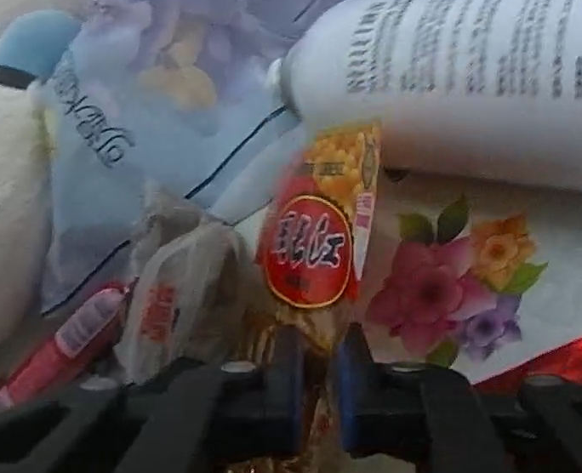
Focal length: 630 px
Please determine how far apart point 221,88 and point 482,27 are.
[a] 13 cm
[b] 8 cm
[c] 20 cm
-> a
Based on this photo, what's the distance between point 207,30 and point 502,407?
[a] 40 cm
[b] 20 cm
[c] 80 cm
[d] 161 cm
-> b
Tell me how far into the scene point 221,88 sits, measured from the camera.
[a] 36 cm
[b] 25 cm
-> b
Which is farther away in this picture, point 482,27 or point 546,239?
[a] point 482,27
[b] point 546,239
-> b
